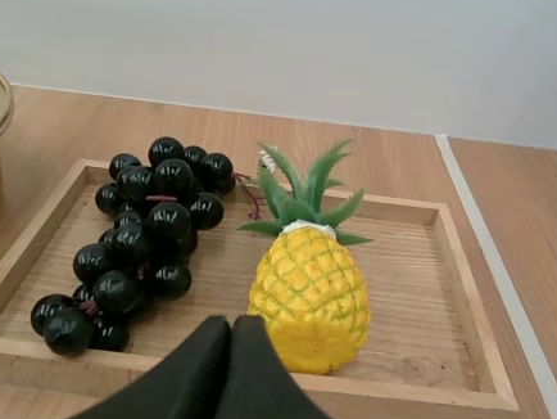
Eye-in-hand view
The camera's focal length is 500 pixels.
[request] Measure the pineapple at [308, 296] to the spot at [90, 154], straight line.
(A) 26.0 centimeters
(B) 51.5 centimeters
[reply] (A)
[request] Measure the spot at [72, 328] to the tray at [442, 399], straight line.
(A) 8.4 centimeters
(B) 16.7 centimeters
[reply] (B)
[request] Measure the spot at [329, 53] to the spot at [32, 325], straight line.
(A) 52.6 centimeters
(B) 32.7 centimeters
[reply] (B)
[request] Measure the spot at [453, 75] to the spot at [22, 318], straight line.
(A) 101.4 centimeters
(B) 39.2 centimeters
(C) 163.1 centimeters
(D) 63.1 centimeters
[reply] (B)
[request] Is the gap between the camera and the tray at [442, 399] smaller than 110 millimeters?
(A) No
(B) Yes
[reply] (A)
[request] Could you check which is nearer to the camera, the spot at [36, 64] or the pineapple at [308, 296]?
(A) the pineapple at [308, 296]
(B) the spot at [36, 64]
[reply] (A)
